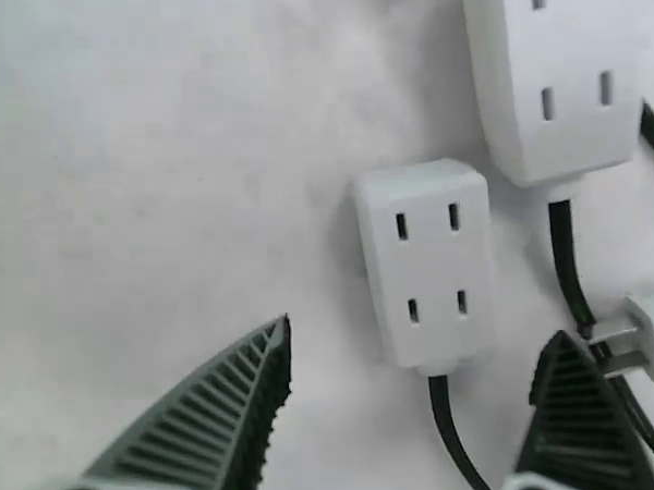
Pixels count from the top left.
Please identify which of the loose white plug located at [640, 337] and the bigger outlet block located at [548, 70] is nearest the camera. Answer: The bigger outlet block
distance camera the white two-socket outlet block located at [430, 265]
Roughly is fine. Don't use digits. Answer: Twelve centimetres
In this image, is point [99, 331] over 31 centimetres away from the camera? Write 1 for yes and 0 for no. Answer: 0
